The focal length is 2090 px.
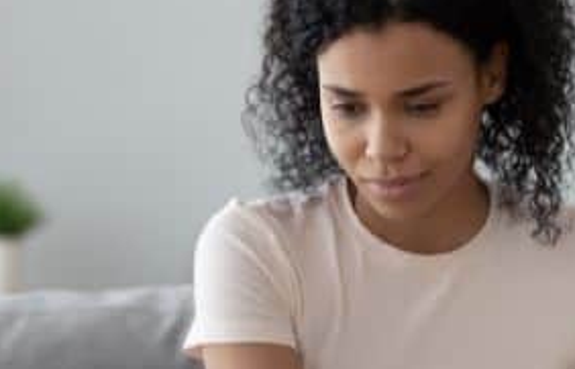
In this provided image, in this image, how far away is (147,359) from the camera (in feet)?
7.19

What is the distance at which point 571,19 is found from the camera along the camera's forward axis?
6.15 ft

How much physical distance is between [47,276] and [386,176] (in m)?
2.79

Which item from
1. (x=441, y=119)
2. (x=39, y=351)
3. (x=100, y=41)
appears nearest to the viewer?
(x=441, y=119)

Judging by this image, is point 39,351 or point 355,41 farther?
point 39,351

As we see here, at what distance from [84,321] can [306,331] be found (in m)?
0.47

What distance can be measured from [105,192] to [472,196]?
2533mm

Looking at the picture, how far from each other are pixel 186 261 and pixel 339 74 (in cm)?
271

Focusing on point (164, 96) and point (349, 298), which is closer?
point (349, 298)

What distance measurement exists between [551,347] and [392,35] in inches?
12.9

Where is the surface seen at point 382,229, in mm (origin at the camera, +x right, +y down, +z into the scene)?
(84, 40, 1853)

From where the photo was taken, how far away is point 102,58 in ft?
14.3

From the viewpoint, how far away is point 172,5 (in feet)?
14.3

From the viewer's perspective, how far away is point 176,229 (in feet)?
14.3

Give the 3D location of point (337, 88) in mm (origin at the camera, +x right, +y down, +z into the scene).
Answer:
(41, -78, 1702)

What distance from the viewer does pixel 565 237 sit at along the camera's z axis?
1865mm

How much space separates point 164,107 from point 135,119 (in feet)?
0.21

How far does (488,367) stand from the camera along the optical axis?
1809mm

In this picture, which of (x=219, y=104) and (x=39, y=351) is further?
(x=219, y=104)

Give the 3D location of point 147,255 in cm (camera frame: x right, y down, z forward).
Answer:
(-29, 15, 435)

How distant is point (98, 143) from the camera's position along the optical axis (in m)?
4.35

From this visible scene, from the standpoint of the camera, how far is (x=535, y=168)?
1.85 metres

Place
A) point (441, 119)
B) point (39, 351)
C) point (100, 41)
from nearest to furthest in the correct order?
point (441, 119) → point (39, 351) → point (100, 41)
